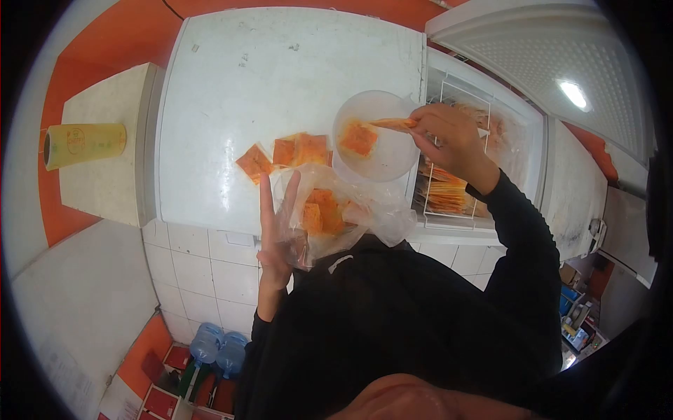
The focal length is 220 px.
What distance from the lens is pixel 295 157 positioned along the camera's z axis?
0.470 m

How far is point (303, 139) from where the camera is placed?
0.465 metres

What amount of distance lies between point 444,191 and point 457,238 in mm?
186

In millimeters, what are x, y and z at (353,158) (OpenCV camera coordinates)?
(47, -114, 488)

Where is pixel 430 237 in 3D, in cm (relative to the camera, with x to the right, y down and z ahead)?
(33.3, 10.3, 68.7)

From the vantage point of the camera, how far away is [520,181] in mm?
732

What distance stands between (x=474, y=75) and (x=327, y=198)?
2.267ft

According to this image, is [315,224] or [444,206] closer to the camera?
[315,224]

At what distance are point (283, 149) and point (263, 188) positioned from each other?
223 mm

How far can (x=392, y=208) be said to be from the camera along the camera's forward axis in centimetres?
44.6

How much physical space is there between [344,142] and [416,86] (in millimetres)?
252

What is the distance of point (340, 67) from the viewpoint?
44.1 cm

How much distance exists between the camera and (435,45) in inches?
19.42

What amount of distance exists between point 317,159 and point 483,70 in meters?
0.702

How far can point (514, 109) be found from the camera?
606 mm

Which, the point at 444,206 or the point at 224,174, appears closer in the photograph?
the point at 224,174

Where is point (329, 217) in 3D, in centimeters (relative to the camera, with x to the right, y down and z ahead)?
(-0.9, 2.2, 50.3)

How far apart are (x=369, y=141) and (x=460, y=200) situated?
20.09 inches

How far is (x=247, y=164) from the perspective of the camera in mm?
470

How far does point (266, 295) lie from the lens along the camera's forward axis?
0.293 m
